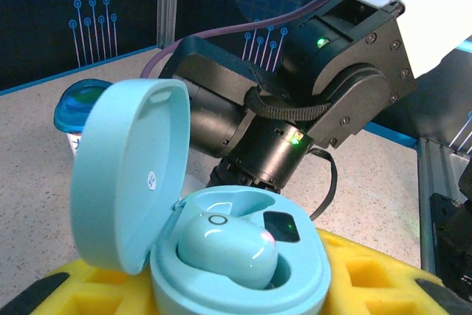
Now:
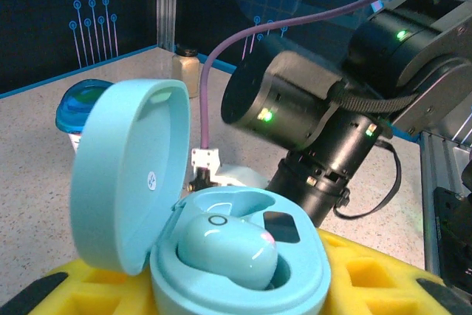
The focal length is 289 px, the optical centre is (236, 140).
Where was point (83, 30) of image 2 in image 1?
[82, 29]
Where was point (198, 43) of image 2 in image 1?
hidden
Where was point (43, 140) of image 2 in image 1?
[41, 139]
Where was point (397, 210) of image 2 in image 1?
[394, 215]
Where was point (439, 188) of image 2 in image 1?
[435, 194]
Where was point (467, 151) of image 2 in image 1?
[464, 158]
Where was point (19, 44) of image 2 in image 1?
[18, 42]
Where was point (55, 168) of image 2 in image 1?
[52, 167]
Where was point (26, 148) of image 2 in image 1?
[23, 147]
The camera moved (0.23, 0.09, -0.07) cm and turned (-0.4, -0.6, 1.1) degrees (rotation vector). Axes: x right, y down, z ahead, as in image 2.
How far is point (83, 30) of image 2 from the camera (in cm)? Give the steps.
Same point in image 1: (82, 29)
Lens distortion: small
Corrected for the turn = (82, 29) rotated by (0.4, 0.6, -1.1) degrees = (83, 30)
Parallax in x = 83 − 83 = 0 px, too small to triangulate
Depth by eye ≈ 63.1 cm
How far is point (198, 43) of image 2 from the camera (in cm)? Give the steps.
Same point in image 1: hidden, so can't triangulate
Depth by eye ≈ 83.5 cm
